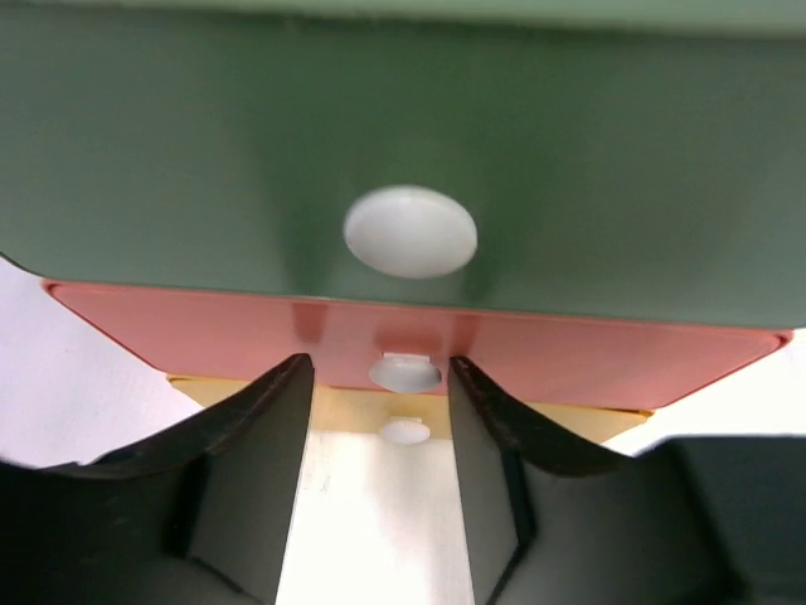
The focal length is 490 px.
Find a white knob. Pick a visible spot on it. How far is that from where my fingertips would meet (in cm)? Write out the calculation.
Where the fingertips would meet: pixel (379, 366), depth ~ 14.9 cm
White knob: pixel (412, 232), depth ~ 9.0 cm
Forward = object depth - fingertip depth = 9.0 - 14.9 = -5.9 cm
Right of the fingertips ~ 0.8 cm
Down from the fingertips ~ -3.1 cm
Distance = sqrt(forward**2 + right**2 + down**2) = sqrt((-5.9)**2 + 0.8**2 + (-3.1)**2) = 6.7 cm
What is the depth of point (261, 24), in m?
0.063
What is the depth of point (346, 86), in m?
0.071
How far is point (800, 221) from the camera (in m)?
0.087
